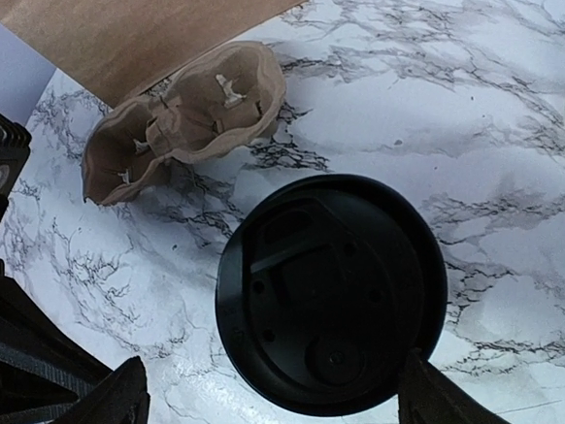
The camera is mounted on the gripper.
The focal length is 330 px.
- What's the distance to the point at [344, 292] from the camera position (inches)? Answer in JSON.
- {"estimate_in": 4.0}
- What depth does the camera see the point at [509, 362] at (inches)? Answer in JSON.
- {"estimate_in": 6.7}
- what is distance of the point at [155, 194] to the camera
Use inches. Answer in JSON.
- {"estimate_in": 11.8}
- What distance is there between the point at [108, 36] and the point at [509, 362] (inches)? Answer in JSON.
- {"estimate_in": 17.1}
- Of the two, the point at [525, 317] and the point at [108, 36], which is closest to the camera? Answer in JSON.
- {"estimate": "point at [525, 317]"}
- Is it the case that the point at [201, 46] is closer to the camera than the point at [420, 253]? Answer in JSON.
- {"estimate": false}
